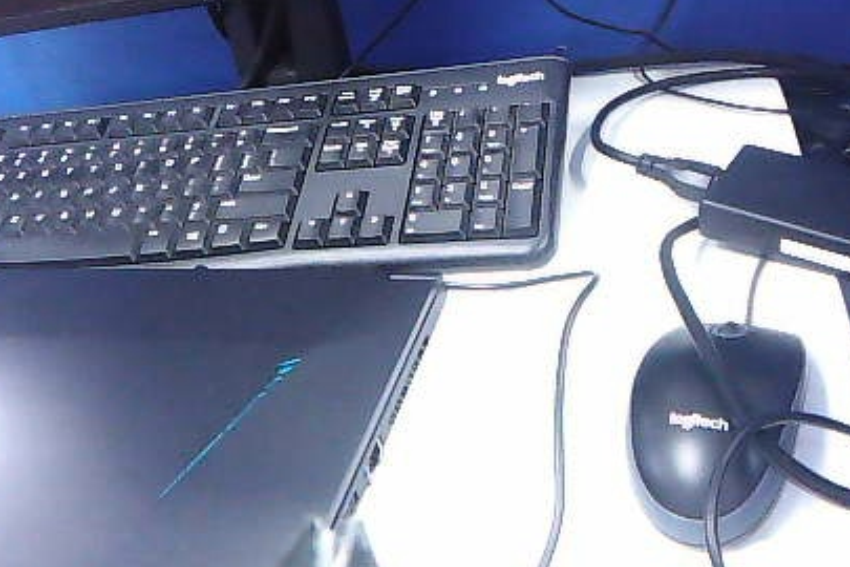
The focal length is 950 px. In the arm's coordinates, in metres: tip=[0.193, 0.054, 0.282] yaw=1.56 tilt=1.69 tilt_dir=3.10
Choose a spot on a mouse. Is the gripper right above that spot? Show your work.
Mouse: pixel (683, 431)
Spot straight below the gripper: below the picture
Gap right in the picture ≈ 0.060 m
Gap up in the picture ≈ 0.197 m
Picture right, in the arm's axes = (cos(yaw), sin(yaw)) = (cos(1.56), sin(1.56)) = (0.011, 1.000)
Picture up, in the arm's axes = (-sin(yaw), cos(yaw)) = (-1.000, 0.011)
Move = gap right × picture right + gap up × picture up = 0.060 × (0.011, 1.000) + 0.197 × (-1.000, 0.011) = (-0.196, 0.062) m
Goal = tip + move = (0.193, 0.054) + (-0.196, 0.062) = (-0.003, 0.116) m
Length of the move = √((-0.196)² + 0.062²) = 0.206 m
Lined up (within 0.02 m)? 0.206 ≥ 0.02, so no
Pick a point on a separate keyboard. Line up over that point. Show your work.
Separate keyboard: pixel (425, 169)
Spot straight below the gripper: below the picture
Gap right in the picture ≈ -0.034 m
Gap up in the picture ≈ 0.421 m
Picture right, in the arm's axes = (cos(yaw), sin(yaw)) = (cos(1.56), sin(1.56)) = (0.011, 1.000)
Picture up, in the arm's axes = (-sin(yaw), cos(yaw)) = (-1.000, 0.011)
Move = gap right × picture right + gap up × picture up = -0.034 × (0.011, 1.000) + 0.421 × (-1.000, 0.011) = (-0.421, -0.029) m
Goal = tip + move = (0.193, 0.054) + (-0.421, -0.029) = (-0.228, 0.025) m
Length of the move = √((-0.421)² + (-0.029)²) = 0.422 m
Lined up already (within 0.02 m)? 0.422 ≥ 0.02, so no
